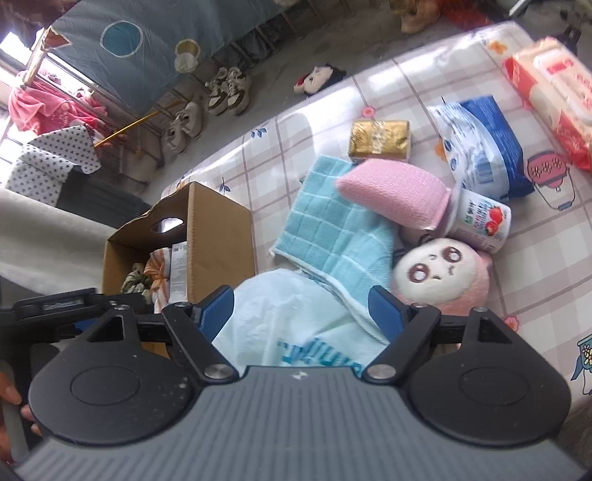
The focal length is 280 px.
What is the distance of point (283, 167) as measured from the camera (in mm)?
384

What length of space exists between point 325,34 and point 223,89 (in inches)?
22.43

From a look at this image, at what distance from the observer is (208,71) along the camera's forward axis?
4.163 feet

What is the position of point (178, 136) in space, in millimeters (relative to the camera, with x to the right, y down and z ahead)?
(-647, -488, 1311)

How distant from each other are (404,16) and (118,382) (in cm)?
123.9

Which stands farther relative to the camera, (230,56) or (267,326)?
(230,56)

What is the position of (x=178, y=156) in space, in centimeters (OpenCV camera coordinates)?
(-66.0, -38.9, 136.1)

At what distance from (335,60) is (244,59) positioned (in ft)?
1.712

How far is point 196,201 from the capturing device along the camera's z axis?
0.338 metres

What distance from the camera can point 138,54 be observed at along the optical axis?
1.012 m

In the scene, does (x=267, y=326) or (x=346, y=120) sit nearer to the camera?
(x=267, y=326)

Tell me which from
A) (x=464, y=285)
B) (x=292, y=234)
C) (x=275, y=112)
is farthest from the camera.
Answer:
(x=275, y=112)

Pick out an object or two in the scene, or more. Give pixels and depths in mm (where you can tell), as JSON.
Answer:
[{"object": "gold packet", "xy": [380, 140], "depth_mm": 314}, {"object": "yoghurt cup", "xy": [481, 218], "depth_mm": 211}, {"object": "pale plastic pack", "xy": [291, 321]}, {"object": "pink sponge", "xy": [397, 195], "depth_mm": 243}, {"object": "blue towel", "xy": [333, 237], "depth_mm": 309}, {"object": "blue-white pouch", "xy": [481, 150], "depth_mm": 231}]

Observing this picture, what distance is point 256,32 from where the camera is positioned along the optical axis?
1.088m

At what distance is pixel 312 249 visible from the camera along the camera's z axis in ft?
1.044

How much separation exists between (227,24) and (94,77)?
0.815m

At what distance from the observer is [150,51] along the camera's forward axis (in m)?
1.024

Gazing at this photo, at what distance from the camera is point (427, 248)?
225mm
